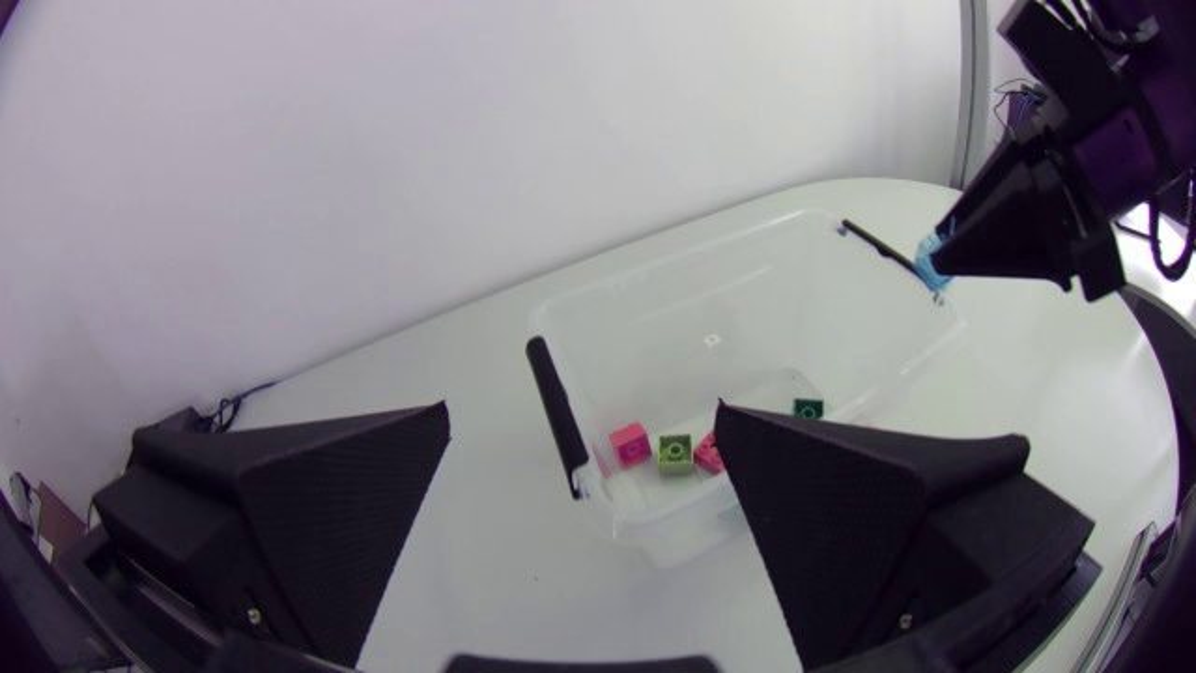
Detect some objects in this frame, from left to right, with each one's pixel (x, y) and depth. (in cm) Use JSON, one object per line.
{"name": "pink toy block", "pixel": [630, 443], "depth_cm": 37.3}
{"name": "green toy block", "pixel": [675, 458], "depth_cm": 35.5}
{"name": "pink toy block", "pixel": [707, 457], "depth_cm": 34.8}
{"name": "clear plastic container", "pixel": [767, 316], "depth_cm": 37.6}

